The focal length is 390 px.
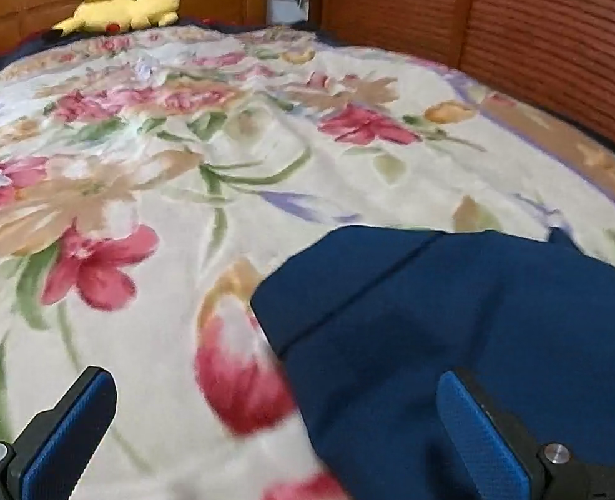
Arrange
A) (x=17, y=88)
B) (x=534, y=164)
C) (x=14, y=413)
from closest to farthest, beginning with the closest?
1. (x=14, y=413)
2. (x=534, y=164)
3. (x=17, y=88)

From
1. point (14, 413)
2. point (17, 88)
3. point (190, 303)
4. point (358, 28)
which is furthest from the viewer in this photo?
point (358, 28)

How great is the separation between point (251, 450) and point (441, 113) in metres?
0.530

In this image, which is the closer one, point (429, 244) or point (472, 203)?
point (429, 244)

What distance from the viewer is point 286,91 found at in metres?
0.596

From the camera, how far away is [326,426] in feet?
0.507

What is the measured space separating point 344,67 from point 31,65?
891 mm

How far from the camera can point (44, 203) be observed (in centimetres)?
30.0

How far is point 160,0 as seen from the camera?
41.42 inches

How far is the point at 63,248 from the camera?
9.99 inches

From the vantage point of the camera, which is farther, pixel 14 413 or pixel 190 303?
pixel 190 303

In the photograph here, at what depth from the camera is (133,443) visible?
0.495 ft

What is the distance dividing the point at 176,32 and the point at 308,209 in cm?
107.6

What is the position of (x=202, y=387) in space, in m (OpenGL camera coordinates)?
(-0.053, -0.070, -0.182)

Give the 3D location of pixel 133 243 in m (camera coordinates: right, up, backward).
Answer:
(-0.129, 0.006, -0.267)

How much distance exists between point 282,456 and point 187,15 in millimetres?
1556

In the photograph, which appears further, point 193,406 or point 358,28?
point 358,28

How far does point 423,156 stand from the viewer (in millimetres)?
420

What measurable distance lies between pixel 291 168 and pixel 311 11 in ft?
3.970

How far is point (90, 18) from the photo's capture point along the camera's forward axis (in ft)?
3.120

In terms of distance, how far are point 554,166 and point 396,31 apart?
760 mm

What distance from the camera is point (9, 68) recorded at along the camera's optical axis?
805 millimetres

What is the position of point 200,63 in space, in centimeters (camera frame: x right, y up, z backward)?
(-23.8, 43.4, -79.4)
